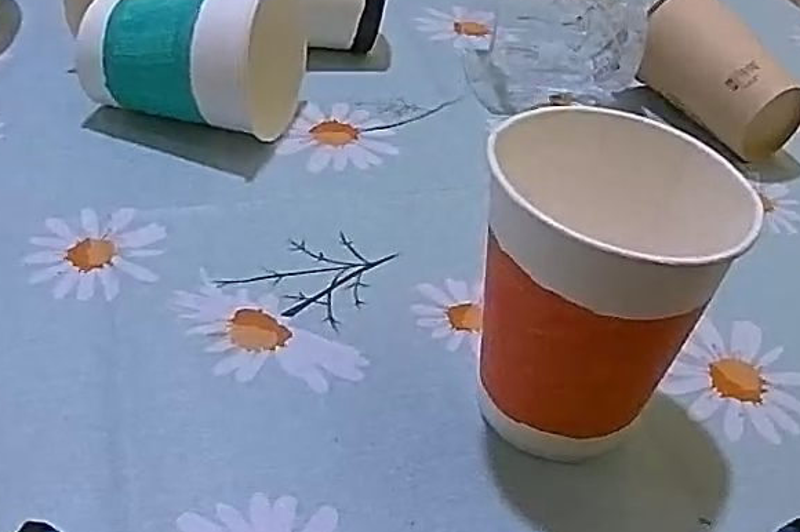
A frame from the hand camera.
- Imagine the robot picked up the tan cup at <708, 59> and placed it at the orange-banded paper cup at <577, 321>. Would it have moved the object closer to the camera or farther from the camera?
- closer
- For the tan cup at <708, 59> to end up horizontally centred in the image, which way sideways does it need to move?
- left
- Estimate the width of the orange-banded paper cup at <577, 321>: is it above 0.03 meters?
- yes
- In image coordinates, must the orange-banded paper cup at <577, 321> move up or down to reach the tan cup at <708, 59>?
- up
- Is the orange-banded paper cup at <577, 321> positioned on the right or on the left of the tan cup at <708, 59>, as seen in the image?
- left
